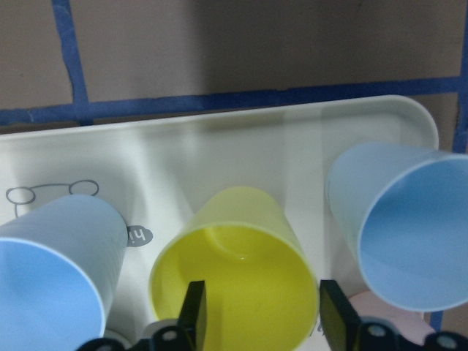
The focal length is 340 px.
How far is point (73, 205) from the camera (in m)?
0.196
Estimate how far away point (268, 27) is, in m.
0.198
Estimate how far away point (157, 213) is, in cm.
22.7
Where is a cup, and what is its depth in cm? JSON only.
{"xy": [239, 246], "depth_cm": 22.4}
